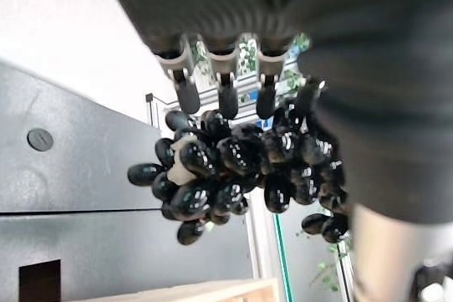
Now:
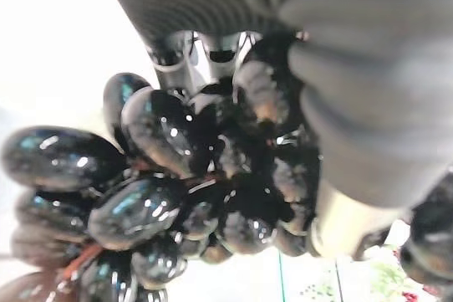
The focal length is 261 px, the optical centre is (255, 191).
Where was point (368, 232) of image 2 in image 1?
on the gripper
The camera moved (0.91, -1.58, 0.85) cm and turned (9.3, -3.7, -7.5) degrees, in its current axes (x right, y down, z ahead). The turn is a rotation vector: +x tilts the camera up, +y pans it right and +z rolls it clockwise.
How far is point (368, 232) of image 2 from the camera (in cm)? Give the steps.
In image 1: it moves with the camera, so can't triangulate
Depth: about 7.1 cm
